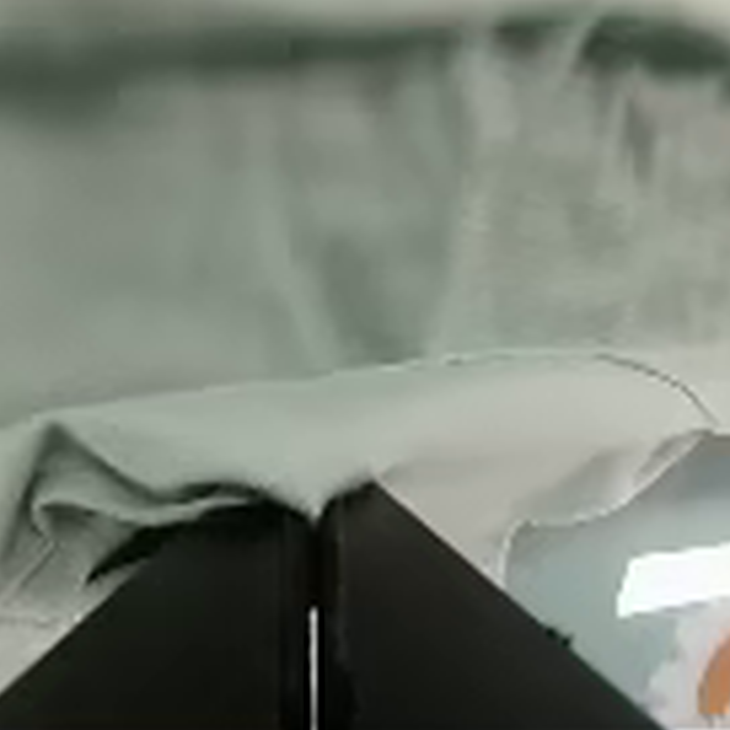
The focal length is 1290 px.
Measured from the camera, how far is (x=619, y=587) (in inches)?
17.02

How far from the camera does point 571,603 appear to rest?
0.42 m

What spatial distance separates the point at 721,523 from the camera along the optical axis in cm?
46.7

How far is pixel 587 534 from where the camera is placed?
16.06 inches

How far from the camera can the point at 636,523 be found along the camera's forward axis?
1.395 feet

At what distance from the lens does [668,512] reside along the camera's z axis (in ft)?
1.43

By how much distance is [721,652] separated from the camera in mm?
502

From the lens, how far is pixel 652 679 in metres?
0.47
